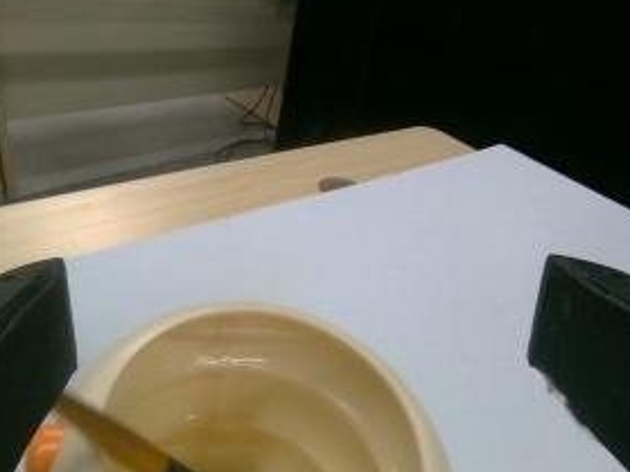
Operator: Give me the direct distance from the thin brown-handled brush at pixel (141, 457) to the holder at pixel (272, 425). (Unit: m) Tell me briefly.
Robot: ~0.083 meters
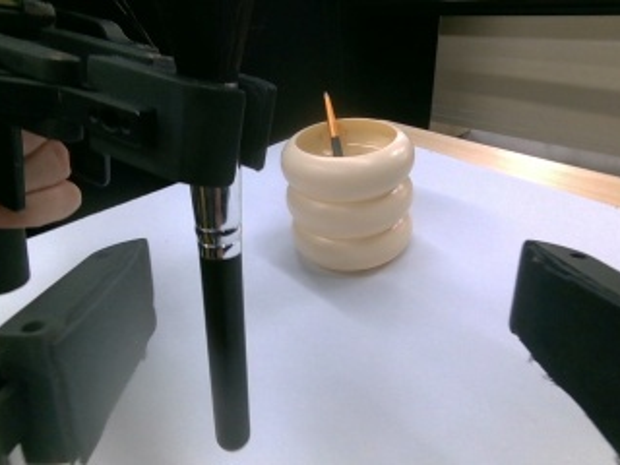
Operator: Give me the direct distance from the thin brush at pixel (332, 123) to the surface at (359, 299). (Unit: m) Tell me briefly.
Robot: ~0.146 meters
